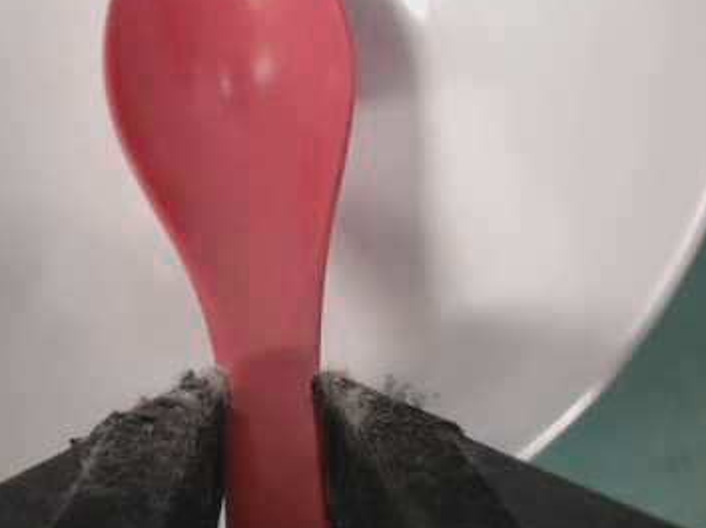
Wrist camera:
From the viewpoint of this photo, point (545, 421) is 6.5 inches away.
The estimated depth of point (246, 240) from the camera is 6.9 inches.
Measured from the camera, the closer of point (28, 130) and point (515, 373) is point (515, 373).
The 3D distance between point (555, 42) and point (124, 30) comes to 2.4 inches.
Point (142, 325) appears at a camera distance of 7.9 inches.
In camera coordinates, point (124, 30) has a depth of 7.5 inches.
